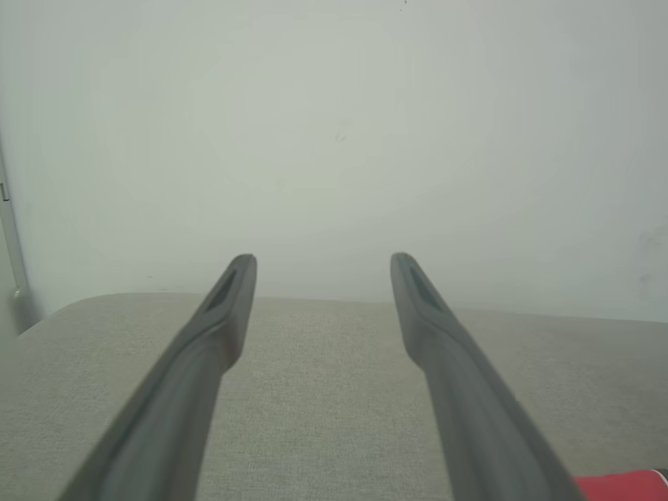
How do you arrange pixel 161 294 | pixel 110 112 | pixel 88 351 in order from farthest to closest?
pixel 110 112 > pixel 161 294 > pixel 88 351

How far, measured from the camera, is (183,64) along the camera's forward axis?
0.61m

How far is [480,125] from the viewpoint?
2.168 feet

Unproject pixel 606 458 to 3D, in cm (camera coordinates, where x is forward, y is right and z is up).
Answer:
(29.6, 24.3, -18.6)

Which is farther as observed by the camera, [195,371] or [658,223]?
[658,223]

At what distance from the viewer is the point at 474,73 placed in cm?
62.9

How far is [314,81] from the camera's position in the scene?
24.64 inches

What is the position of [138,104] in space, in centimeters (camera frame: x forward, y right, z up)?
(63.2, -36.9, 27.8)

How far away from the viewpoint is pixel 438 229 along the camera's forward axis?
72.9cm

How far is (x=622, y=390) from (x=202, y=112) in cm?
76.6

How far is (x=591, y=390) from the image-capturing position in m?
0.38

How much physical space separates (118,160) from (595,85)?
956 millimetres

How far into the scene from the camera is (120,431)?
5.7cm

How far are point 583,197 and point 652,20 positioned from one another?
14.16 inches

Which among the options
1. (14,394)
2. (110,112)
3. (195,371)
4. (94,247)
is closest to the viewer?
(195,371)

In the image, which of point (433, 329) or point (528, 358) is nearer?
point (433, 329)

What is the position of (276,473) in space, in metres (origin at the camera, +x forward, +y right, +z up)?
(0.266, -0.044, -0.172)

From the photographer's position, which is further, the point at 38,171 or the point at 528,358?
the point at 38,171

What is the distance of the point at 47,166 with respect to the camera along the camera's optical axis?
2.199ft

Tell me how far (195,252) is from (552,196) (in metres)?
0.78

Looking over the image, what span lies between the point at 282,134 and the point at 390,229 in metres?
0.29

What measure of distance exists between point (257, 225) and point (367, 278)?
0.27 metres

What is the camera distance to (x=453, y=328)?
75 mm
